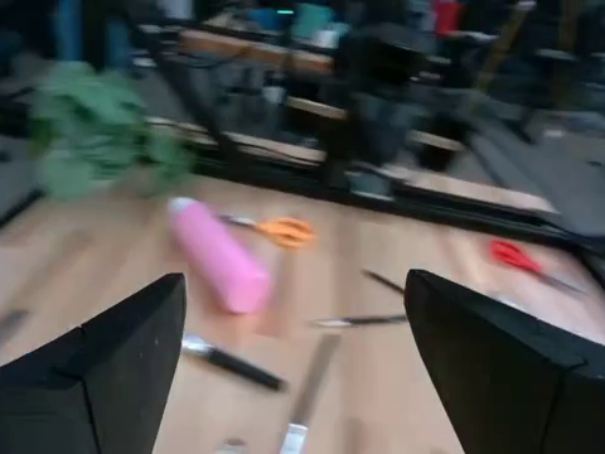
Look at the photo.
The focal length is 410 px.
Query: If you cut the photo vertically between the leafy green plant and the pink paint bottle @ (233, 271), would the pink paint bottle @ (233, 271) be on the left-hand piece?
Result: No
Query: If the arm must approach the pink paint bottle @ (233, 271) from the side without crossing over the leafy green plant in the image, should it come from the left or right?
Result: Right
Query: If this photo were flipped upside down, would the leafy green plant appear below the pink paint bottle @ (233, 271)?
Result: Yes
